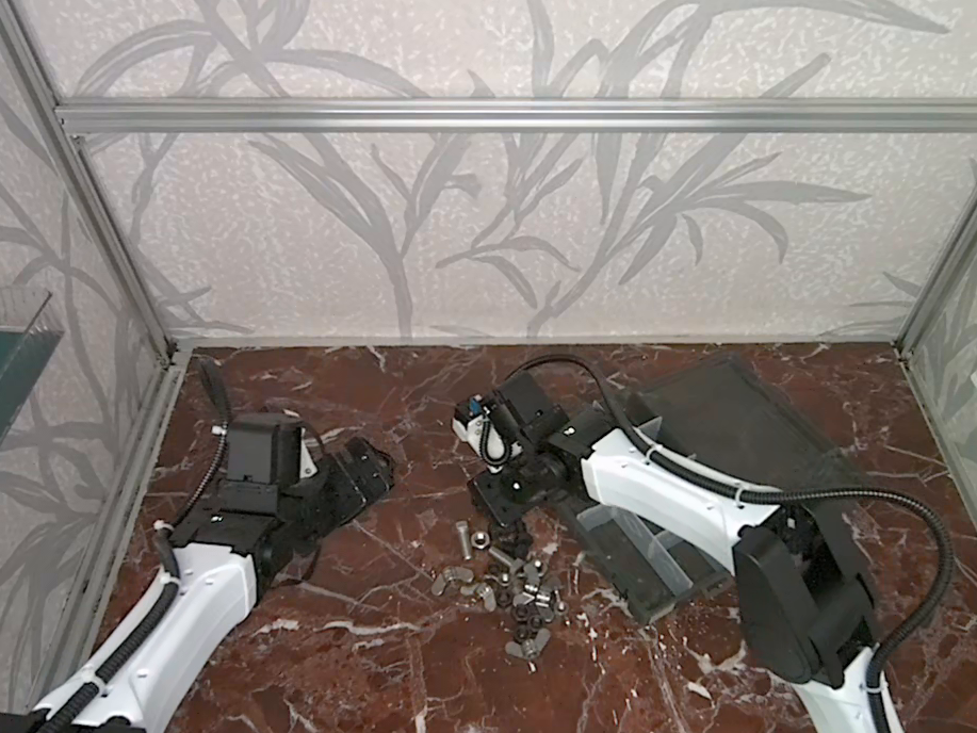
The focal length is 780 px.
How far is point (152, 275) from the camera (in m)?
1.17
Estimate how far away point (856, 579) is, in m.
0.60
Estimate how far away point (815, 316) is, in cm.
126.2
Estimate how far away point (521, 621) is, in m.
0.93
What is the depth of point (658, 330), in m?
1.28
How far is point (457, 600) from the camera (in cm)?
96.1
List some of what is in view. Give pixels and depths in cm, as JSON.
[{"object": "aluminium frame crossbar", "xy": [118, 112], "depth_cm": 96.2}]
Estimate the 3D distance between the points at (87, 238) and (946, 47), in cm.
112.1
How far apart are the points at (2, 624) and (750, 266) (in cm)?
109.0
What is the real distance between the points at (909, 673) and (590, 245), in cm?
69.0
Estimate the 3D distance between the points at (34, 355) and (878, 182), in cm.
105.2
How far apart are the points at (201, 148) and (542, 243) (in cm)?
47.6
